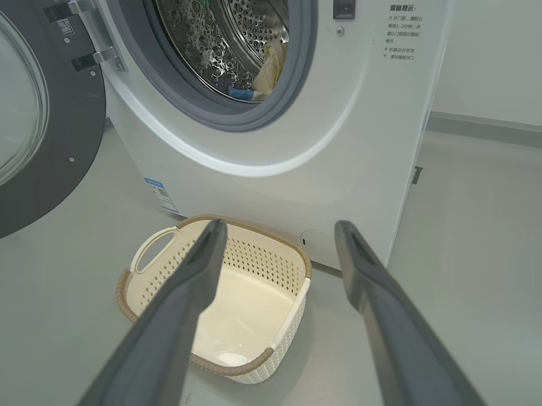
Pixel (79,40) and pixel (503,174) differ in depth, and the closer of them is pixel (79,40).
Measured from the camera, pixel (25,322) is 21.5 in away.
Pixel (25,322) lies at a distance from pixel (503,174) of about 45.4 in.
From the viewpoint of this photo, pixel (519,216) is 23.7 in away.
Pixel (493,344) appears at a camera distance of 16.8 in.
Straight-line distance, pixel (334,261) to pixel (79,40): 20.9 in.
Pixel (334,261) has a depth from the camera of 20.0 in.
